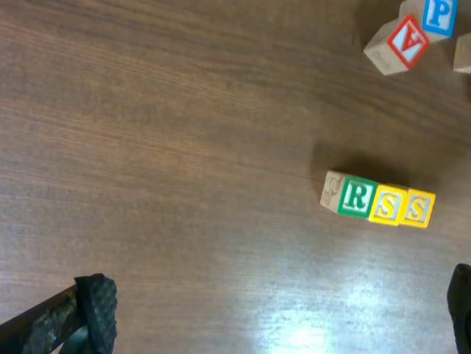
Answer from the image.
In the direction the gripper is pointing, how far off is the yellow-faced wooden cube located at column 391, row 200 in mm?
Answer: 153
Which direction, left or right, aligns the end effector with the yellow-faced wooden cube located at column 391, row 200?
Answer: right
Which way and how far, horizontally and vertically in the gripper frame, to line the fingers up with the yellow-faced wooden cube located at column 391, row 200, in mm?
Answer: right 97 and down 57
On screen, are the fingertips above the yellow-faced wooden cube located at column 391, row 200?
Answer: no
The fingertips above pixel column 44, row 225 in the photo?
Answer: no
